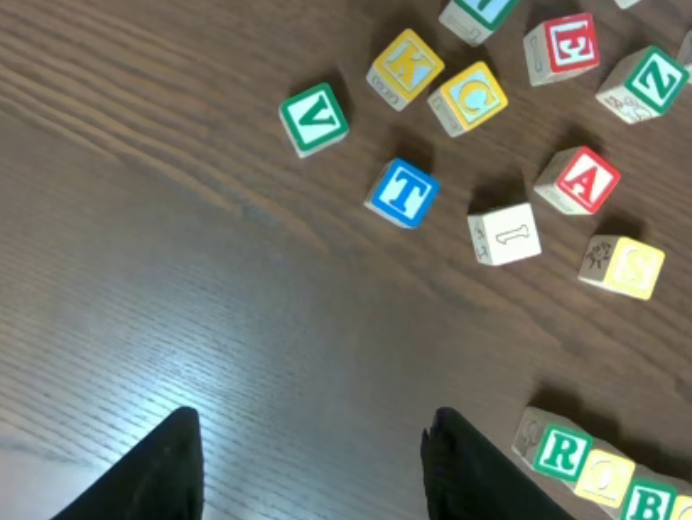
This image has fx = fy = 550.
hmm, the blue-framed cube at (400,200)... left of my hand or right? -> The blue-framed cube at (400,200)? right.
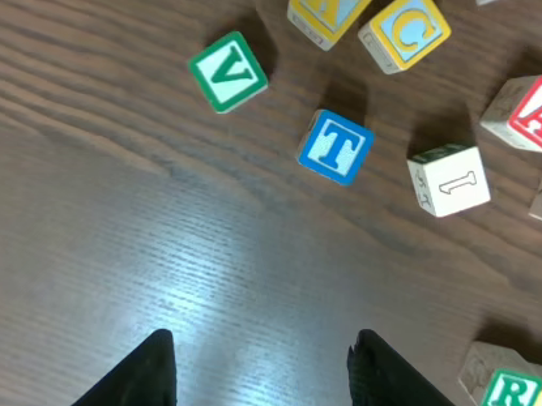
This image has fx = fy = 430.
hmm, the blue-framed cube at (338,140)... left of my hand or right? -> The blue-framed cube at (338,140)? right.
